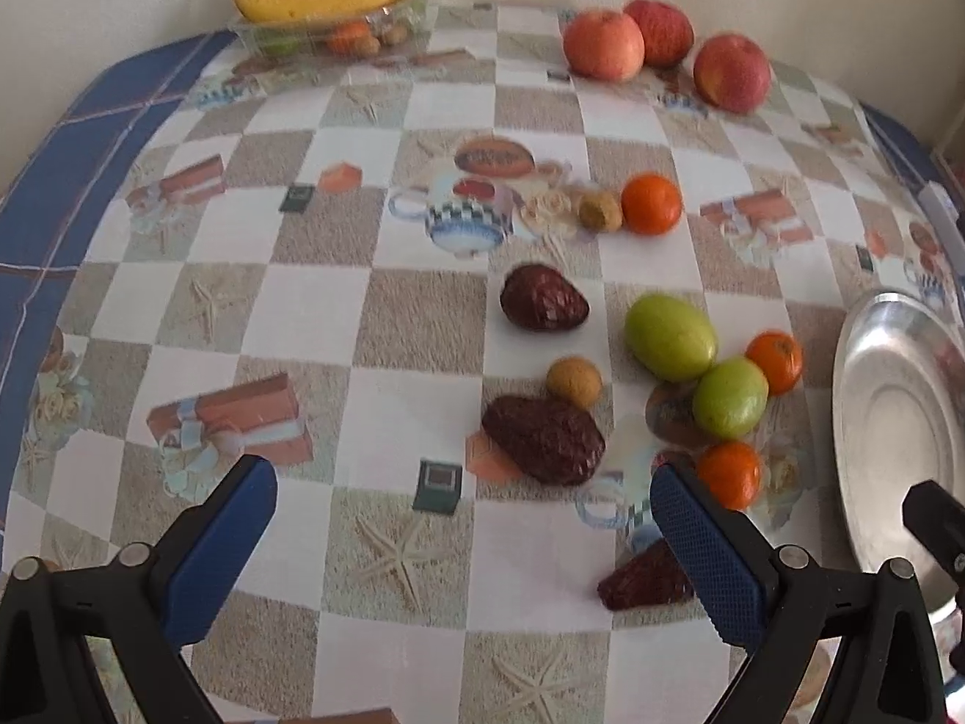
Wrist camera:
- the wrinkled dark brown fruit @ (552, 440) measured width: 34 millimeters
